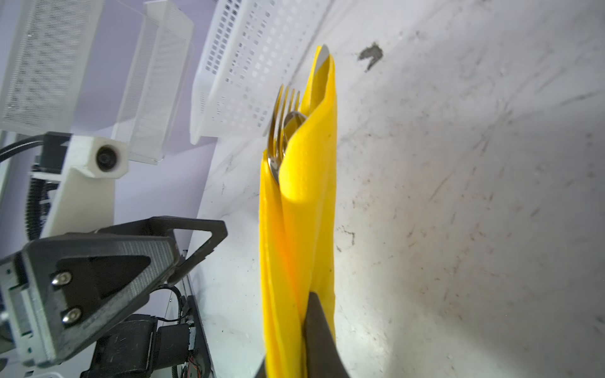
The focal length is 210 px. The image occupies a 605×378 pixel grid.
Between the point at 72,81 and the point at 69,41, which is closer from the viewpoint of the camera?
the point at 69,41

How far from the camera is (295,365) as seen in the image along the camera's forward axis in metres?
0.060

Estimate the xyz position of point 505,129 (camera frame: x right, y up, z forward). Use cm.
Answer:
(11.5, 2.8, 11.8)

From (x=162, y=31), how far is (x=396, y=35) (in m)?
0.474

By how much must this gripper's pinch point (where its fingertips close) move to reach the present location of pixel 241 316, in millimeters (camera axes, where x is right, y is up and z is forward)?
(-80, -126, 204)

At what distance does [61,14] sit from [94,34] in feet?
0.283

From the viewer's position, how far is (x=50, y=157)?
15.5 cm

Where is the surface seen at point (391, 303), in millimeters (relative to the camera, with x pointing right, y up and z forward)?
(63, -77, 145)

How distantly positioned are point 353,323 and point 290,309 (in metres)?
0.127

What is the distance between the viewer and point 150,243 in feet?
0.425

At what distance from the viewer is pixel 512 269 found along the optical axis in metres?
0.104

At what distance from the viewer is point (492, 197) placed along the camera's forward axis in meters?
0.115

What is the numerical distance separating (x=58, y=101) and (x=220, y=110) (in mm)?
377

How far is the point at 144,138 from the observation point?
46.7cm

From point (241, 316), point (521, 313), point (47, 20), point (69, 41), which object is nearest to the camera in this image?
point (521, 313)

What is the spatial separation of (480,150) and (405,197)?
0.050 meters

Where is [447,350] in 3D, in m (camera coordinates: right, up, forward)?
(0.082, -0.086, 0.117)

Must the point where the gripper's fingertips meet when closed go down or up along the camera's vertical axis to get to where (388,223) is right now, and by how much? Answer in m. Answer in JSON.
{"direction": "up", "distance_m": 0.022}

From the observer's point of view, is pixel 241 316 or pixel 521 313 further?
pixel 241 316

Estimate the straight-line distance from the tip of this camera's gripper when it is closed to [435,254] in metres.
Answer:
0.093

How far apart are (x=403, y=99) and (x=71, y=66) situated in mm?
595

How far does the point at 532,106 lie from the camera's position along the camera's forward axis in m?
0.111

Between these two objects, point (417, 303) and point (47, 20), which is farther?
point (47, 20)

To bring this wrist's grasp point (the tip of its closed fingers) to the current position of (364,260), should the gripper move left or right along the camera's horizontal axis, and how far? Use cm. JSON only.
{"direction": "right", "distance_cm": 5.3}

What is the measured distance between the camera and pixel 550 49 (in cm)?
11.0

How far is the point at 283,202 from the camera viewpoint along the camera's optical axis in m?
0.081

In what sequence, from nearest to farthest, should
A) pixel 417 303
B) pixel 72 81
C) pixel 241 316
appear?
pixel 417 303
pixel 241 316
pixel 72 81
